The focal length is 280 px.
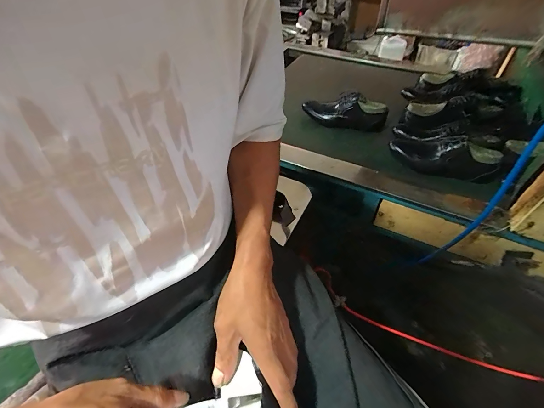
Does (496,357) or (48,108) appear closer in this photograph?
(48,108)

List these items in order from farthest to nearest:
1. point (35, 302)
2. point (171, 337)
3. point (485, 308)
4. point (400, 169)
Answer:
point (485, 308) > point (400, 169) > point (171, 337) > point (35, 302)

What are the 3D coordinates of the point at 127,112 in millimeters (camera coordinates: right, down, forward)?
(-109, -69, 208)

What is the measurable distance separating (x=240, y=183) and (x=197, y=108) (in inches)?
5.74

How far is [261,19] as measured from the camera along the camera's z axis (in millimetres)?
263

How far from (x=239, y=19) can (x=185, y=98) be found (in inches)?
3.23

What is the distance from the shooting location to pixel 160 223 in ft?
0.884

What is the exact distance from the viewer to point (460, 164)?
31.04 inches

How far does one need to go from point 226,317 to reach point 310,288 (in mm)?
157

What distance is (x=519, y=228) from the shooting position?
633 mm

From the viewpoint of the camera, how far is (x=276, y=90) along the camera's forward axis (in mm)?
365

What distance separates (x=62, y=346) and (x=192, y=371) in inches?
5.62

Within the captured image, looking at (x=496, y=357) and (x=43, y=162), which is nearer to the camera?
(x=43, y=162)

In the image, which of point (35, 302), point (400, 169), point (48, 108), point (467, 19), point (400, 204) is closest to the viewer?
point (48, 108)

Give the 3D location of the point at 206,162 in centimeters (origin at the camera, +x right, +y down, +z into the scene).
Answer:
(-6.7, -4.2, 28.2)

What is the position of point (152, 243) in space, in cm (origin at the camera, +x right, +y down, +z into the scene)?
(-11.7, 3.8, 27.1)

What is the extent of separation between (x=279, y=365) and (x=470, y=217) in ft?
1.936

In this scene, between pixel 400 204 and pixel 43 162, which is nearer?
pixel 43 162

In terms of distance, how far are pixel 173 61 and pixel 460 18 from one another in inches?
20.75

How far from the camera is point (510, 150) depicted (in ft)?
2.756

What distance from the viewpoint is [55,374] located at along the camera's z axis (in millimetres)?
306

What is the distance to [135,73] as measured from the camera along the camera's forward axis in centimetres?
20.1

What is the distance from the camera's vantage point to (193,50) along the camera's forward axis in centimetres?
22.3
